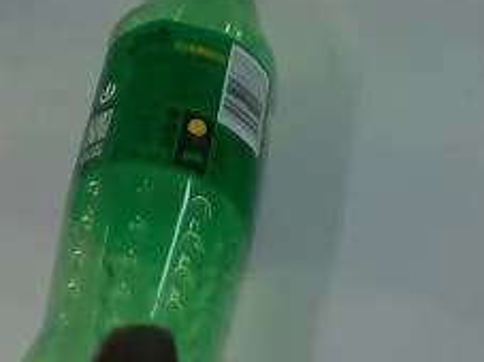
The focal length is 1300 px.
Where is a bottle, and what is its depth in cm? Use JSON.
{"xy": [165, 179], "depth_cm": 40.0}
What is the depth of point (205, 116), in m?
0.42
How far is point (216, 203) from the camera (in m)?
0.41
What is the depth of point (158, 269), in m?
0.39
